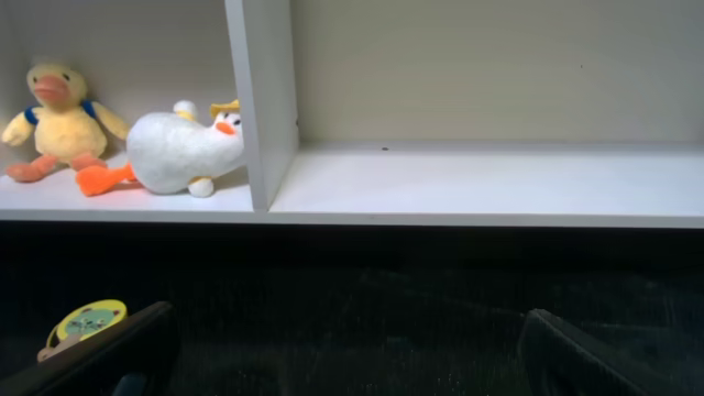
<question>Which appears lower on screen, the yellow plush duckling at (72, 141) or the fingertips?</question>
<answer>the fingertips</answer>
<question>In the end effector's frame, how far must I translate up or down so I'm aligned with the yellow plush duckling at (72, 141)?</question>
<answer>down: 5.4 cm</answer>
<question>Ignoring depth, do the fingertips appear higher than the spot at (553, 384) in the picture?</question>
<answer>yes</answer>
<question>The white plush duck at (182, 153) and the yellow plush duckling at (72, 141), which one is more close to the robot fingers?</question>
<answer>the white plush duck</answer>
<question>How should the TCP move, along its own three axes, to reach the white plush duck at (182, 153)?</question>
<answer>left: 15.8 cm, down: 4.3 cm, forward: 23.4 cm</answer>
